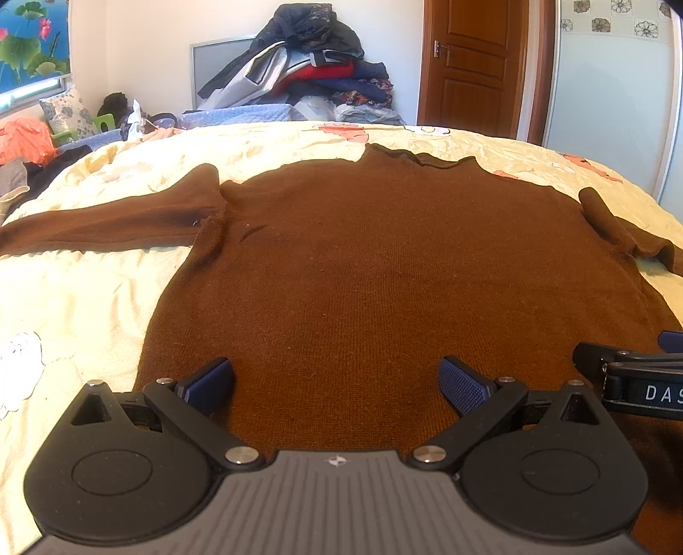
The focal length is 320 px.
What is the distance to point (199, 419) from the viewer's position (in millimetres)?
71

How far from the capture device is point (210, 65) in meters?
1.911

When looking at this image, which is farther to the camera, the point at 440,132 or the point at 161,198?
the point at 440,132

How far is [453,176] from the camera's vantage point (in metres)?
0.363

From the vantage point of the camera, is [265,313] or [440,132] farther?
[440,132]

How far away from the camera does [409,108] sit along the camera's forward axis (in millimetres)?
2161

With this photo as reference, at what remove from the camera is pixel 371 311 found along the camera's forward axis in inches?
6.94

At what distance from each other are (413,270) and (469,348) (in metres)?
0.070

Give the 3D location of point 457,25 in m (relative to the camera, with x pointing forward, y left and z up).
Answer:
(1.699, -0.924, 1.971)

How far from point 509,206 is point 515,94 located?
2.618m

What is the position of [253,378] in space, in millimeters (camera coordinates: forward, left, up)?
(141, 38, -43)

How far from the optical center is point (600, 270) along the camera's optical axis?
8.32 inches

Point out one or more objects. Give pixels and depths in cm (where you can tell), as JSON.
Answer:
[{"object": "brown knit sweater", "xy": [384, 265], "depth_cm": 21.0}, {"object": "wooden door", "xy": [469, 64], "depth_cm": 189.5}, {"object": "orange cloth", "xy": [25, 141]}]

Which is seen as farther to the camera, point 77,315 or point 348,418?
point 77,315

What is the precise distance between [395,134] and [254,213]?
398 mm

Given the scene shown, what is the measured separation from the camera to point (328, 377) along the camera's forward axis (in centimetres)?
14.2

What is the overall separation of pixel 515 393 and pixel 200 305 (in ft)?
0.546

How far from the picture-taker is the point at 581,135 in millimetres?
932
